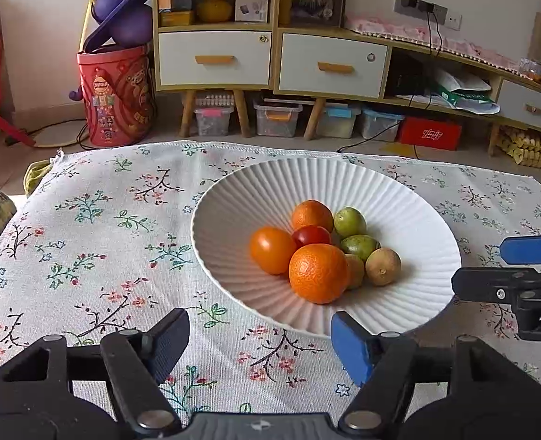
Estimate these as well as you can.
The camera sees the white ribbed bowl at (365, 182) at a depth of 13 inches.
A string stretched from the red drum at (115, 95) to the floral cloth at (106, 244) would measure 38 inches.
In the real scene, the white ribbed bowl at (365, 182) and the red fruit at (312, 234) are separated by 4 inches, point to point.
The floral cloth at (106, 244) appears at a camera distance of 11 inches.
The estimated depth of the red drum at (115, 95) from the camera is 41 inches.
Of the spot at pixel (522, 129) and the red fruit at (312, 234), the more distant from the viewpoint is the spot at pixel (522, 129).
